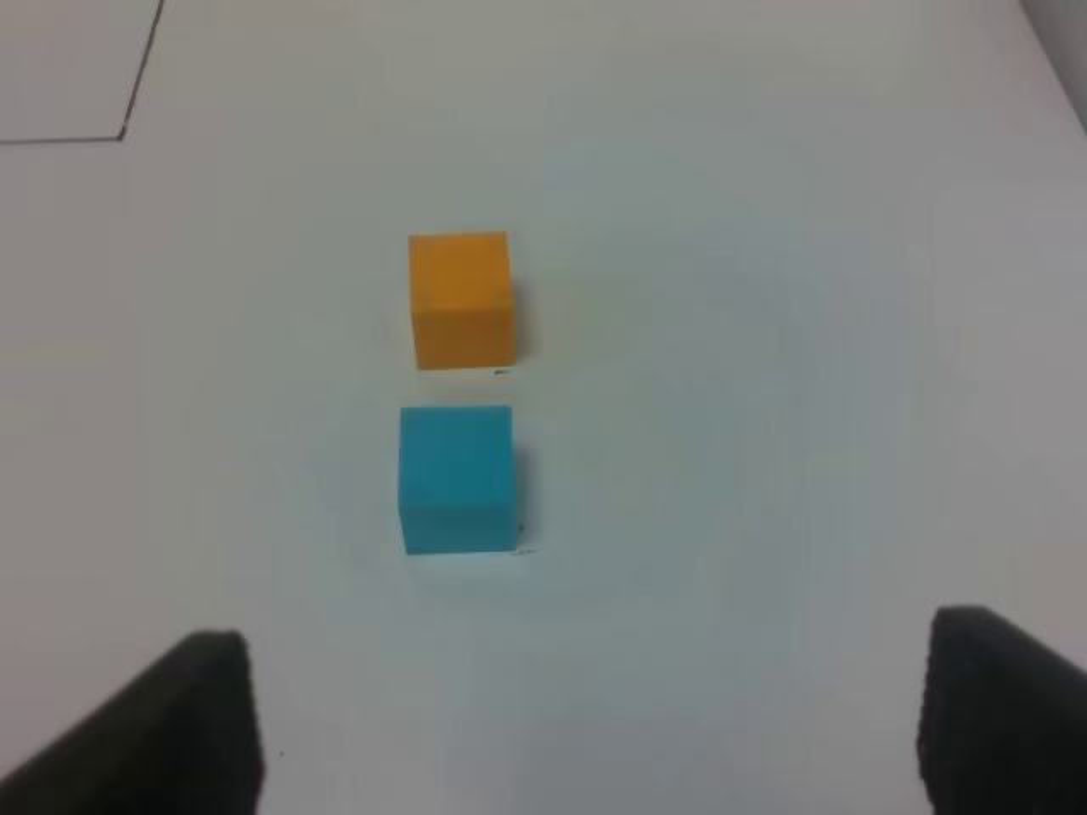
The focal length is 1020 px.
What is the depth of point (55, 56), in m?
0.580
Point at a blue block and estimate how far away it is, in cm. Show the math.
Position in the image: (459, 483)
Endpoints: (454, 408), (459, 552)
Apparent size = sqrt((459 - 454)**2 + (552 - 408)**2) = 144 px
Physical size ~ 5.4 cm
Depth = focal length * physical size / apparent size = 1020 * 5.4 / 144 = 38.2 cm
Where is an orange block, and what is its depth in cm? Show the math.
Position in the image: (462, 284)
Endpoints: (459, 235), (466, 367)
Apparent size = sqrt((466 - 459)**2 + (367 - 235)**2) = 132 px
Physical size ~ 5.5 cm
Depth = focal length * physical size / apparent size = 1020 * 5.5 / 132 = 42.5 cm
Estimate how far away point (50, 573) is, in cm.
38.0
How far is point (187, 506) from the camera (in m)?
0.397
